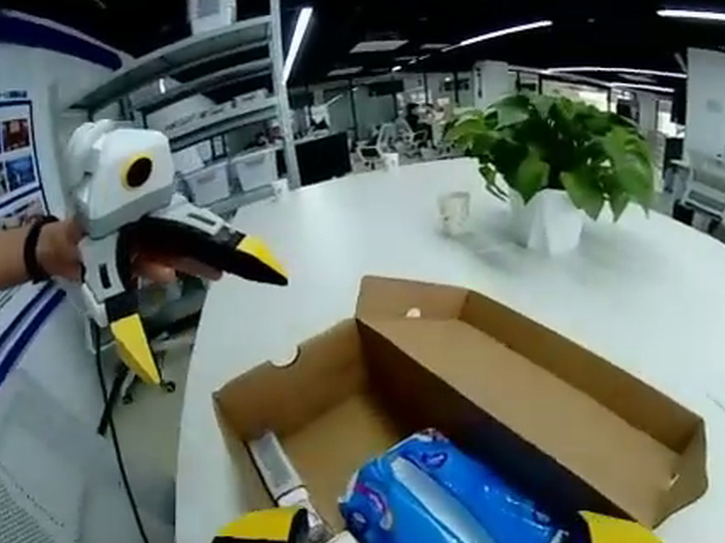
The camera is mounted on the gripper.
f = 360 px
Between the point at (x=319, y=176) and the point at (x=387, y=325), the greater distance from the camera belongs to the point at (x=319, y=176).
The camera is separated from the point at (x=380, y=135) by 546.6 cm.
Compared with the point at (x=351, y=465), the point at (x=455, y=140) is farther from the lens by 33.7 cm.
